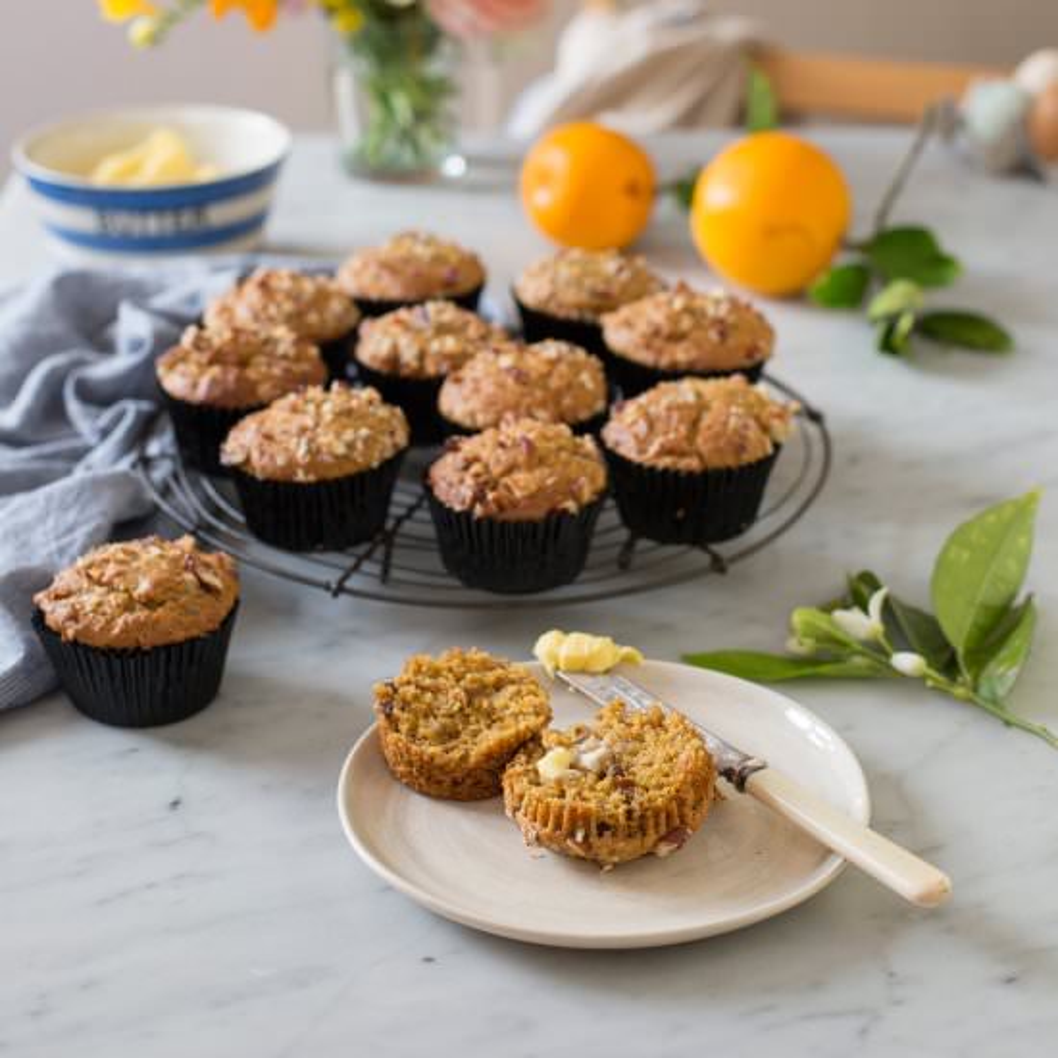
Question: Give me a length estimate for the blue and white striped bowl at [154, 206]. Use a full sentence.
Answer: From one end to the other, the blue and white striped bowl at [154, 206] is roughly 130 millimetres.

Question: The white ceramic object at [639, 889] or the leafy citrus sprig at [906, 293], which one's closer? Use a full sentence.
Answer: Comparing how far the leafy citrus sprig at [906, 293] and the white ceramic object at [639, 889] are from the camera, the nearer is the white ceramic object.

Question: Check the length of the white ceramic object at [639, 889]. Use a full sentence.
Answer: Measured end to end, the white ceramic object at [639, 889] is approximately 164 millimetres.

Question: Along the viewing direction, how far away is the blue and white striped bowl at [154, 206]? Use a full sentence.
Answer: The estimated depth of the blue and white striped bowl at [154, 206] from the camera is 1250 millimetres.

Question: Based on this photo, what's the distance between the white ceramic object at [639, 889] and the leafy citrus sprig at [906, 293]? Use a full sentence.
Answer: The straight-line distance between the white ceramic object at [639, 889] and the leafy citrus sprig at [906, 293] is 520 millimetres.

